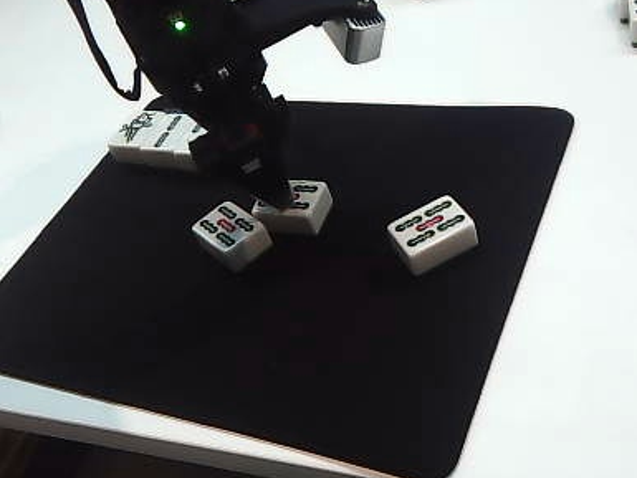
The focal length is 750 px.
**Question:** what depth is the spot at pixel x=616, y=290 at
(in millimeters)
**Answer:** 402

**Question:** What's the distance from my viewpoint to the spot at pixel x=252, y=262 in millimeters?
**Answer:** 497

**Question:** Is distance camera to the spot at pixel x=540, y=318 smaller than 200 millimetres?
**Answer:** Nope.

